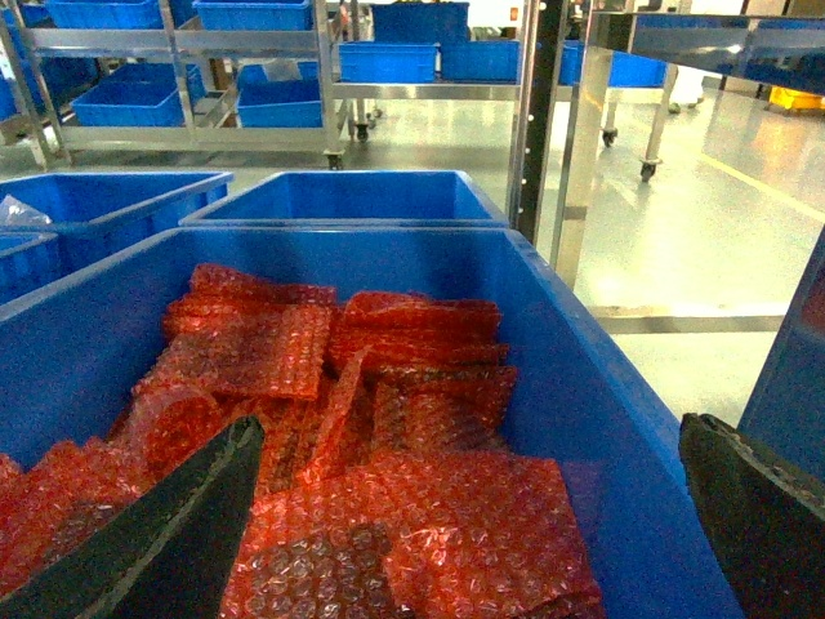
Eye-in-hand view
**Give the along-axis distance from the fingertip plane to the big blue plastic bin at (591,387).
A: 5.0 in
B: 15.2 in
C: 8.7 in**
A

**Is the gripper to the left of the big blue plastic bin at (591,387) in the image?
A: Yes
B: No**
A

